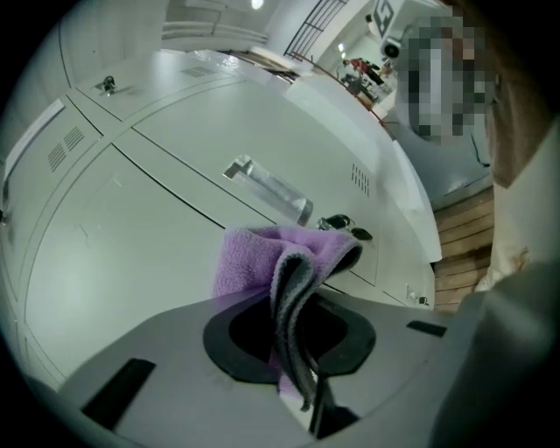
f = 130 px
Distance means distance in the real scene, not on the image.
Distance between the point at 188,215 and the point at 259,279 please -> around 8.0 centimeters
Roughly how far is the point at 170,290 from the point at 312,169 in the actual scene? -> around 21.9 centimeters
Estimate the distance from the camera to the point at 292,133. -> around 20.1 centimeters
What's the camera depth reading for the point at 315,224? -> around 15.7 centimeters
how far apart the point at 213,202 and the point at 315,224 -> around 11.4 centimeters
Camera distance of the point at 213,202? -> around 11.1 centimeters
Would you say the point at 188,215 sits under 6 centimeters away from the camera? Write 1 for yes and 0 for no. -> 0
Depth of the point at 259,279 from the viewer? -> around 10.3 centimeters
